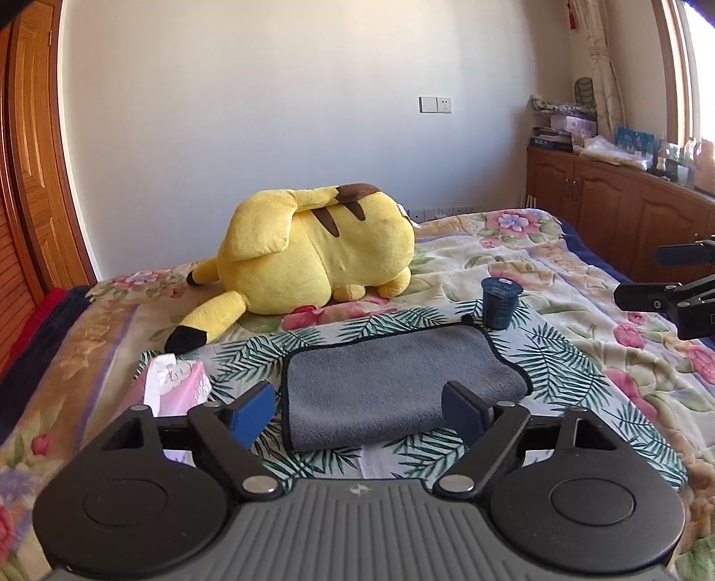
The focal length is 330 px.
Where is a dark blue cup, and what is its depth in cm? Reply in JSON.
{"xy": [501, 302], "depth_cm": 46.7}
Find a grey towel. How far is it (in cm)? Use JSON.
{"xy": [402, 385], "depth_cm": 39.0}
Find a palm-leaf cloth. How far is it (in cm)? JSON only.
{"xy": [559, 358], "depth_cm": 42.3}
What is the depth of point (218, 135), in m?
1.27
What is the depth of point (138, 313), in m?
0.60
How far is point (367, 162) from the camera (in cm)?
148.7
